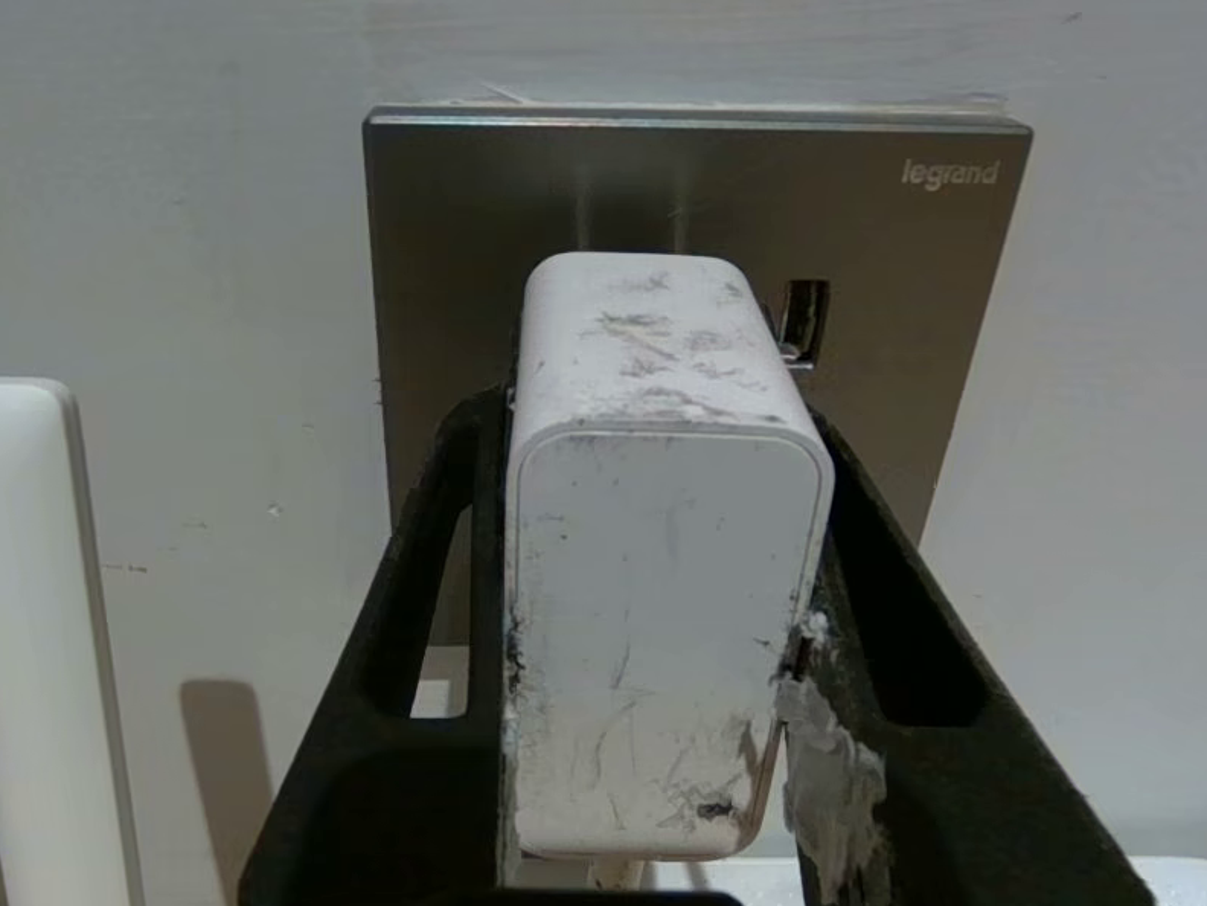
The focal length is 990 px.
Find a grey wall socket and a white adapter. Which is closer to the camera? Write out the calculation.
Grey wall socket: at (697, 192), depth ≈ 13.4 cm
White adapter: at (660, 575), depth ≈ 9.5 cm
Comparison: 9.5 < 13.4
Closer to the camera: white adapter
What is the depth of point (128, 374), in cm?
15.5
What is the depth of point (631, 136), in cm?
13.0
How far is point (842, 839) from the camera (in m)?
0.083
